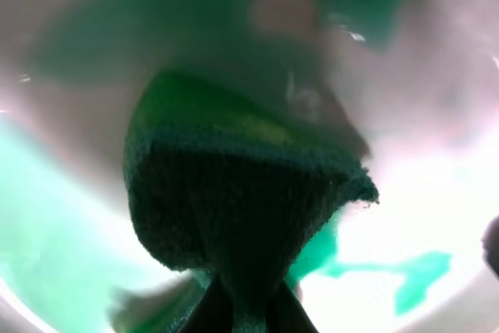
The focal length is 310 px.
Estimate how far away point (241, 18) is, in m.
0.068
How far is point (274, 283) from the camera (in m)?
0.078
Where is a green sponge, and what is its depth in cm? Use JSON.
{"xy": [241, 178], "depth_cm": 7.7}
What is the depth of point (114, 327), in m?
0.117
